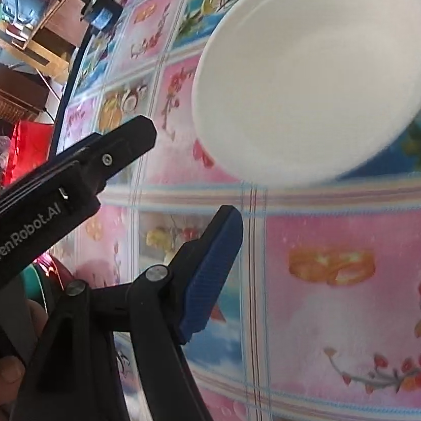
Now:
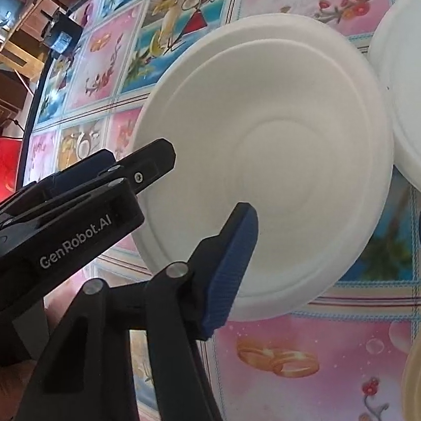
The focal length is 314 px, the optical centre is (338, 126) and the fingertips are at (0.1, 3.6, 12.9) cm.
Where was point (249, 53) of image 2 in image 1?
out of view
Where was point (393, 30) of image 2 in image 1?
out of view
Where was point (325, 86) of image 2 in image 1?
[374, 10]
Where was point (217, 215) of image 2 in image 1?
[277, 130]
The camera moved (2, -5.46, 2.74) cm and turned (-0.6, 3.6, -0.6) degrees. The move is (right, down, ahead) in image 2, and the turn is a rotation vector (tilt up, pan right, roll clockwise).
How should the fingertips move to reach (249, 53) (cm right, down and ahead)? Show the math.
In image 1: out of view, so can't triangulate
Depth: about 16.3 cm
Right of the camera: about -4.9 cm
Down from the camera: about -4.0 cm
Offset = (right, down, depth) - fingertips = (-4.9, -4.0, 16.3) - (0.1, 3.6, 12.9) = (-5.0, -7.6, 3.4) cm
Between the fingers? no
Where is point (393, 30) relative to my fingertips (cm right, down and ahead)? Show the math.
In image 1: out of view, so can't triangulate
Depth: about 14.0 cm
Right of the camera: about 2.6 cm
Down from the camera: about -4.5 cm
Offset = (right, down, depth) - fingertips = (2.6, -4.5, 14.0) - (0.1, 3.6, 12.9) = (2.5, -8.1, 1.1) cm
Between the fingers? no
